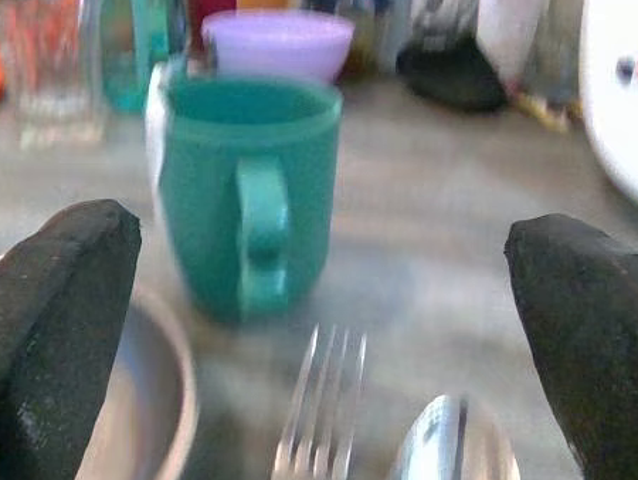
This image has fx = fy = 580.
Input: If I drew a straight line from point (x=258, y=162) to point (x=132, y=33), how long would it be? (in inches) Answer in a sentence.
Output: A straight line from point (x=258, y=162) to point (x=132, y=33) would be 11.6 inches long.
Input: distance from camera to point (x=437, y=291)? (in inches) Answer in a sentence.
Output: The camera sees point (x=437, y=291) at a depth of 10.4 inches.
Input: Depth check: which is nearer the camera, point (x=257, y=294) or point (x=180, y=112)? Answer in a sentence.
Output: Between point (x=257, y=294) and point (x=180, y=112), the lens is nearest to point (x=257, y=294).
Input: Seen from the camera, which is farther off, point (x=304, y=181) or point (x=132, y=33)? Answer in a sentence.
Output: Out of point (x=304, y=181) and point (x=132, y=33), the one further from the camera is point (x=132, y=33).
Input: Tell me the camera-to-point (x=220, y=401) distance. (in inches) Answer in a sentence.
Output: The estimated depth of point (x=220, y=401) from the camera is 7.9 inches.
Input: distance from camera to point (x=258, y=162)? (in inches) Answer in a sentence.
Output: The camera sees point (x=258, y=162) at a depth of 7.7 inches.
